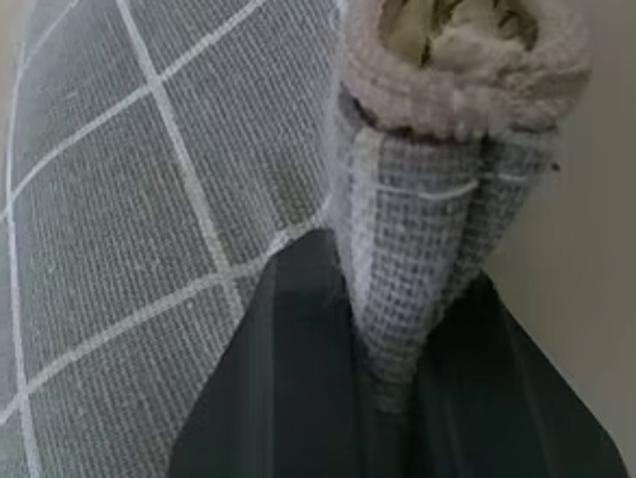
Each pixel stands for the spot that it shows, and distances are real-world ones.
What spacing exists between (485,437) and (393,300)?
0.48 inches

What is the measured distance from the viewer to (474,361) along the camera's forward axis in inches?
2.67

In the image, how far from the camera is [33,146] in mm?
155

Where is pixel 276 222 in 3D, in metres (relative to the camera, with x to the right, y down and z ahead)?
(-0.005, -0.002, 0.114)

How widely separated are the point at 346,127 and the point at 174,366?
0.057 m

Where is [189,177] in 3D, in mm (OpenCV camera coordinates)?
(-19, -9, 127)

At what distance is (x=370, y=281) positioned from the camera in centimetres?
6.8

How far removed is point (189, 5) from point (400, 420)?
9.5 cm

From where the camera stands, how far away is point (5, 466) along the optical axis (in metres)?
0.120

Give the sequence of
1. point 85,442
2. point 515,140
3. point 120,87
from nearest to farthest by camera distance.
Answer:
point 515,140 < point 85,442 < point 120,87

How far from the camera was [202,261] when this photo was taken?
118 mm

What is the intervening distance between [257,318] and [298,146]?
0.162 feet

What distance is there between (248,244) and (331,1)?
3.7cm

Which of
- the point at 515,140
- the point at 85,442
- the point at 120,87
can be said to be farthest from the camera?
the point at 120,87

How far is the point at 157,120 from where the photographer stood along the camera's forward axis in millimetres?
137

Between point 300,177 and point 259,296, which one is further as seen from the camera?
point 300,177

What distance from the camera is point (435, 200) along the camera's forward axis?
64 millimetres

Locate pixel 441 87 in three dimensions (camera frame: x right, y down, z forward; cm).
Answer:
(0.9, -1.1, 6.2)

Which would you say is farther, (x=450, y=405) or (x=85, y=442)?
(x=85, y=442)

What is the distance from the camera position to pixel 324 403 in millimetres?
63

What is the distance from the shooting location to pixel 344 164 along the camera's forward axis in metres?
0.066
